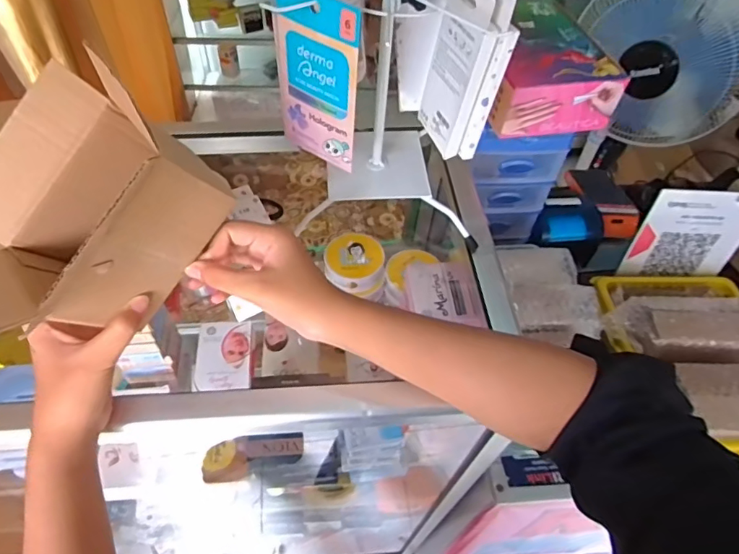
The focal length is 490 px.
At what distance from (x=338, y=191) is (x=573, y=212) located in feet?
1.429

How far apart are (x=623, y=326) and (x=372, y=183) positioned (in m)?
0.380

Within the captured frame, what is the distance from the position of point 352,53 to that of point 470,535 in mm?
949

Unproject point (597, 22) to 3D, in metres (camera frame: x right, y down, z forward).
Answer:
(0.527, -0.593, 1.171)

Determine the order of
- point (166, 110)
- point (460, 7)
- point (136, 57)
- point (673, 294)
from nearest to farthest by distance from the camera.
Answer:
point (460, 7) < point (673, 294) < point (136, 57) < point (166, 110)

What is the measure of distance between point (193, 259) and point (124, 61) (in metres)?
1.298

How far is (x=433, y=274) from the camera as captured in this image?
0.554 m

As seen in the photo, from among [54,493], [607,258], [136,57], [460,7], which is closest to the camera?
[54,493]

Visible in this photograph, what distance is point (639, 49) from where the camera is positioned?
1199 millimetres

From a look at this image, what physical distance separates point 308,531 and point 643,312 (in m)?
0.643

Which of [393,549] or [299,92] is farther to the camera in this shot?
[393,549]

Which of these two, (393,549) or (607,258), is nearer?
(607,258)

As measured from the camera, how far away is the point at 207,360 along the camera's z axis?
0.639m

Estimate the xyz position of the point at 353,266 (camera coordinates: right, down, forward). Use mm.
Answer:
(-23, -15, 663)

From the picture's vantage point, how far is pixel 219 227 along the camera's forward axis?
375 millimetres

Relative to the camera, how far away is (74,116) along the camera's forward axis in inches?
13.06

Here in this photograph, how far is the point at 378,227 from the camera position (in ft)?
6.174

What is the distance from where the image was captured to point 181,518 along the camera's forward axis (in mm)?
1238

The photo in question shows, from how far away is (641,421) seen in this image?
34.4 cm

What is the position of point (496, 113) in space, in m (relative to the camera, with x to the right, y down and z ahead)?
(0.148, -0.192, 0.588)

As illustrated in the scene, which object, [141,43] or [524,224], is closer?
[524,224]

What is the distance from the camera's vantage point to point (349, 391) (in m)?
0.444

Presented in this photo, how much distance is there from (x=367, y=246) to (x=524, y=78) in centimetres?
28.1
